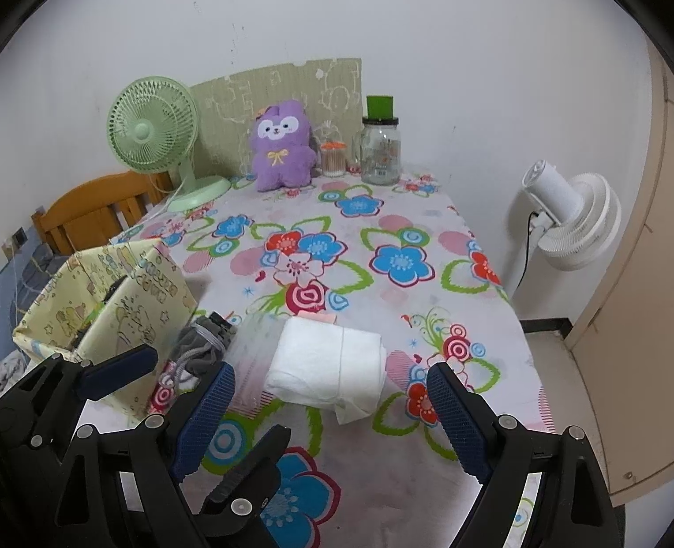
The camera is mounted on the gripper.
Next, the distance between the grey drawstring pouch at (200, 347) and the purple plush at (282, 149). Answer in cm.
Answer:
44.4 cm
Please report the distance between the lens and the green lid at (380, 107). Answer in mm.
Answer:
442 mm
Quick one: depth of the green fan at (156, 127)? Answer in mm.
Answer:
375 mm
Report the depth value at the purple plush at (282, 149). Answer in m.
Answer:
0.512 m
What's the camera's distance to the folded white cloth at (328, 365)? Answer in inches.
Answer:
7.7 in
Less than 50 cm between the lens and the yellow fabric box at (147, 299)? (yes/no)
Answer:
yes
